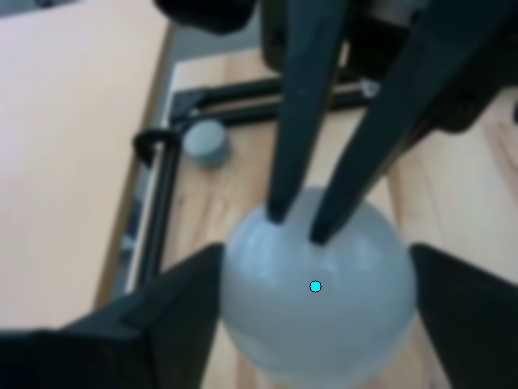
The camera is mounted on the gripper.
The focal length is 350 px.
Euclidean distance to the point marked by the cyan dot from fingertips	19 mm
